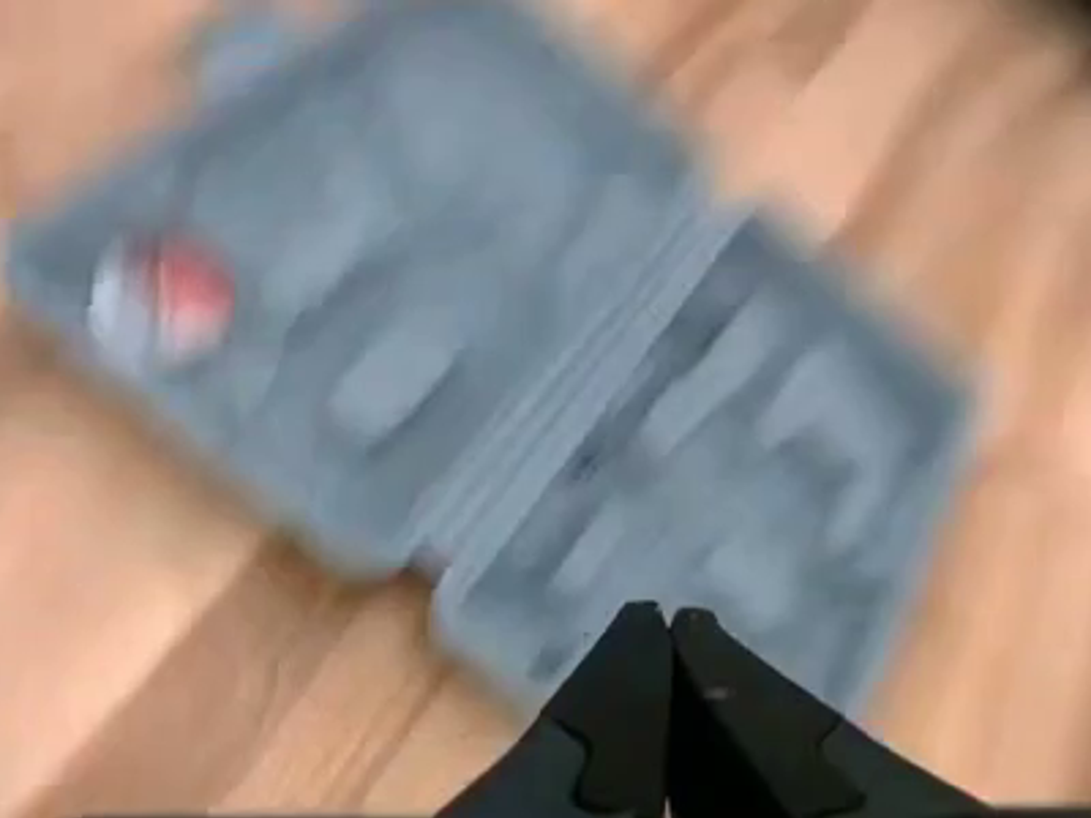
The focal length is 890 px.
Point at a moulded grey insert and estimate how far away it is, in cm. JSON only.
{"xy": [743, 492], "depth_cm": 26.7}
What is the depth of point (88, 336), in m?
0.204
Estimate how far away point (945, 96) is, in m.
0.397
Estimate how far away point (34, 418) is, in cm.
20.6
